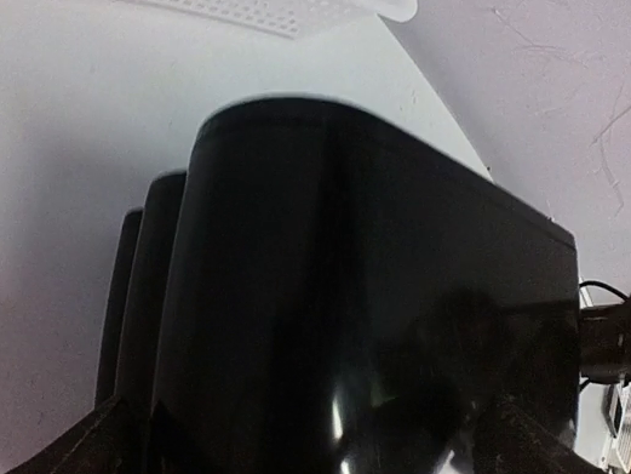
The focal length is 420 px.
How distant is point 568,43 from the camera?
1.207ft

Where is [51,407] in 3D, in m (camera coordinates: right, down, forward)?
(-0.146, 0.097, 0.185)

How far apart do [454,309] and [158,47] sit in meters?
0.265

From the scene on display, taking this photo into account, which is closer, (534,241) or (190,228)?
(190,228)

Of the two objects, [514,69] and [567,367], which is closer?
[567,367]

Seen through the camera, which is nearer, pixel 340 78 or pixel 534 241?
pixel 534 241

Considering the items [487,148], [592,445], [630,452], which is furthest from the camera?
[630,452]

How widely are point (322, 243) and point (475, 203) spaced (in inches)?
2.29

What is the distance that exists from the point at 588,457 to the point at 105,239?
0.833 meters

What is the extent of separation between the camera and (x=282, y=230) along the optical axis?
0.284 feet

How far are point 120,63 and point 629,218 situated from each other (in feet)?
2.066

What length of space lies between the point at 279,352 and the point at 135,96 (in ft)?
0.757

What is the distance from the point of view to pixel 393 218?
9.7 centimetres

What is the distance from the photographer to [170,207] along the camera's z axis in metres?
0.127

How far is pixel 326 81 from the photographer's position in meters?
0.352

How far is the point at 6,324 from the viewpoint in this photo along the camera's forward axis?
0.588ft

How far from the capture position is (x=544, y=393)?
0.431 feet

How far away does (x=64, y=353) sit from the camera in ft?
0.645

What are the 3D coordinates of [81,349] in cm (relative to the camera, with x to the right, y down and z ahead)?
(-13.1, 6.5, 20.3)

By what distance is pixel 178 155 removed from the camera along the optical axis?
25.9 cm

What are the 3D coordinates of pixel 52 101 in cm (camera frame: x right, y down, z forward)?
(-16.3, -8.2, 21.2)

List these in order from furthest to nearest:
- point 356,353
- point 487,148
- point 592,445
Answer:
point 592,445 > point 487,148 > point 356,353

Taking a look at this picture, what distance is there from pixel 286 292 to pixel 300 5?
0.850ft
